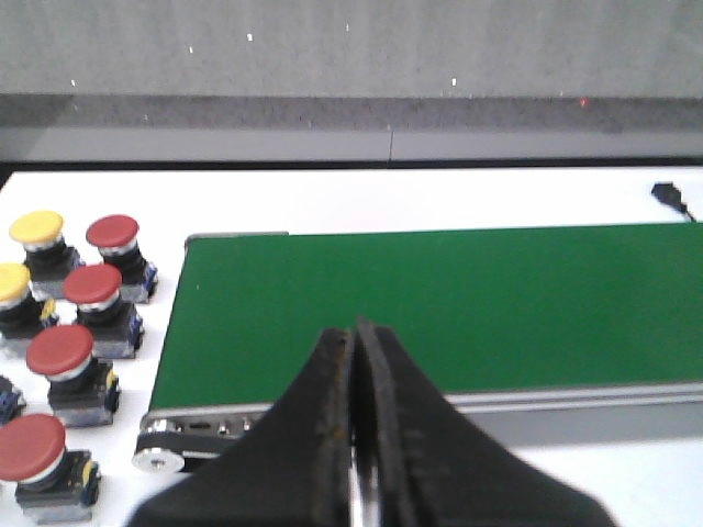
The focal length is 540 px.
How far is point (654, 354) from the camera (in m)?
0.344
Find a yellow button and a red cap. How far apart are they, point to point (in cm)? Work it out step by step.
Yellow button: at (40, 225), depth ≈ 41.6 cm
Red cap: at (33, 439), depth ≈ 29.1 cm
Gap across the image ≈ 13.6 cm
Depth gap = 41.6 − 29.1 = 12.5 cm
Total distance = √(gap across the image² + depth gap²) = √(13.6² + 12.5²) = 18.5 cm
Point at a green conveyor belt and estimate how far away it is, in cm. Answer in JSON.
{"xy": [497, 310], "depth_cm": 37.0}
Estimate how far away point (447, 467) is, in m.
0.065
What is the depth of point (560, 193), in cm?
58.4
